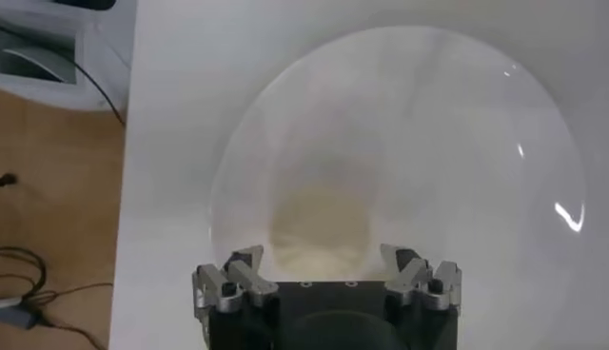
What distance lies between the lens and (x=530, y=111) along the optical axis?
25.3cm

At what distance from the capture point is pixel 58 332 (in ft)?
3.262

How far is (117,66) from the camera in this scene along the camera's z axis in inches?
28.03

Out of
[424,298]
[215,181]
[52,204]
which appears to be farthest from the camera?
[52,204]

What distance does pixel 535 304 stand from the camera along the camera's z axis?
0.284 metres

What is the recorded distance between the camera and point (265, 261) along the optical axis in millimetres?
258

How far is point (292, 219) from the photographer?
0.257 m

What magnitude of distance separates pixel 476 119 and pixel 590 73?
0.405 ft

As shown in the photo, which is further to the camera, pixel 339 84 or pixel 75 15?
pixel 75 15

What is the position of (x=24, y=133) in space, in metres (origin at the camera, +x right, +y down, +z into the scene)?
(-0.844, -0.141, 0.927)

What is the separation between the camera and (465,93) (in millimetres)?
252

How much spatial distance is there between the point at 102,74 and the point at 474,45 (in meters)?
0.777

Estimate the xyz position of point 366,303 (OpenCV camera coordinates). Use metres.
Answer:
(0.029, 0.059, 0.149)

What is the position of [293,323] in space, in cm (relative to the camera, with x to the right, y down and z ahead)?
(-0.6, 6.2, 13.7)

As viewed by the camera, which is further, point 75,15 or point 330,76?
point 75,15

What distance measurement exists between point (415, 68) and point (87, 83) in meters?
0.770

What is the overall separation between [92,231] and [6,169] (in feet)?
1.000

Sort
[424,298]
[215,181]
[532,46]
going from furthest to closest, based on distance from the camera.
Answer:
[532,46] > [215,181] > [424,298]

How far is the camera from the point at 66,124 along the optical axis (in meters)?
0.932

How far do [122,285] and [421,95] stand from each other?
29.0 cm

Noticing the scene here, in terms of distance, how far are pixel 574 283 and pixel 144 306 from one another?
0.390 meters

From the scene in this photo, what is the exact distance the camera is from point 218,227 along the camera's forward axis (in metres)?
0.243

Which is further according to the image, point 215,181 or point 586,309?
point 586,309
